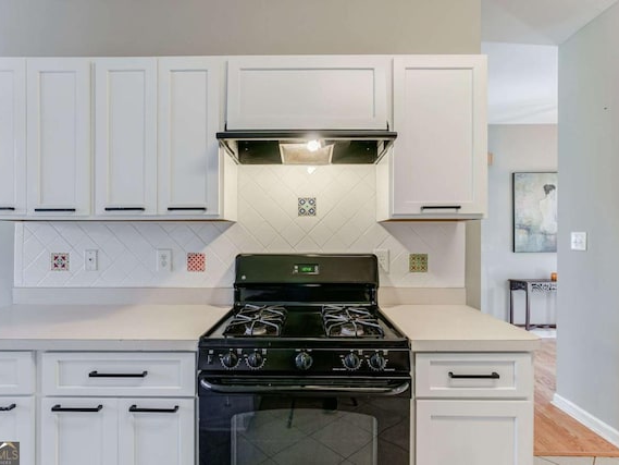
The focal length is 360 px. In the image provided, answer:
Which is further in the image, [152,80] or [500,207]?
[500,207]

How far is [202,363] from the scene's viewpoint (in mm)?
1326

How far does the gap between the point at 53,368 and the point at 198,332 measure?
1.82 feet

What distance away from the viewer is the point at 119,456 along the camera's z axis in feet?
4.41

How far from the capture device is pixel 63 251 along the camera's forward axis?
76.1 inches

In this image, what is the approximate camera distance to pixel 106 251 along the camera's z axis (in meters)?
1.94

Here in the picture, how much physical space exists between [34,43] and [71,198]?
1.06 meters

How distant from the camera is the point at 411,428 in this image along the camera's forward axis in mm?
1359

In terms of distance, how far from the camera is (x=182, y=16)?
198 centimetres

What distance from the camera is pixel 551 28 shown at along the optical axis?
102 inches

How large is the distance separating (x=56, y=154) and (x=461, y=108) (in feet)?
6.19

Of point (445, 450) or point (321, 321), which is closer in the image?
point (445, 450)

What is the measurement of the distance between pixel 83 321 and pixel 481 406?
168 cm

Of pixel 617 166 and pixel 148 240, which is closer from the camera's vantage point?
pixel 148 240

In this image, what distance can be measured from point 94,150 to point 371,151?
51.8 inches

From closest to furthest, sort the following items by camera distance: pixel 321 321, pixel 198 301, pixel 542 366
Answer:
pixel 321 321 < pixel 198 301 < pixel 542 366

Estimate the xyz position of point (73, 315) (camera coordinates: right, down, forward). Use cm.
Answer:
(-113, 40, 168)

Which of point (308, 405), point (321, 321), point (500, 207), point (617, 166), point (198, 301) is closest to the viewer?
point (308, 405)

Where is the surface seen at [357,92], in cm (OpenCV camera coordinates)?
(22, -64, 165)

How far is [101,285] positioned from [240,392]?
113 centimetres

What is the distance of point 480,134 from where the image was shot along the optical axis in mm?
1662

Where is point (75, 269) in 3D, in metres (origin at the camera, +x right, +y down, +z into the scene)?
(-1.28, 0.20, 1.93)

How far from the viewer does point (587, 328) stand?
100 inches
